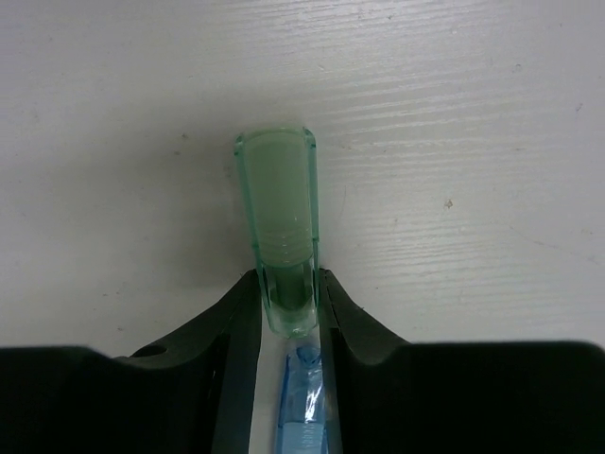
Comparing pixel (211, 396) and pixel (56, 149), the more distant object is pixel (56, 149).
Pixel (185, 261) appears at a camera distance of 152 millimetres.
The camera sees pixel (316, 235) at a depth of 149 millimetres.
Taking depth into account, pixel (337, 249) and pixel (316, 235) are 12 millimetres apart.
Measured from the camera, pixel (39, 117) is 129 millimetres away.
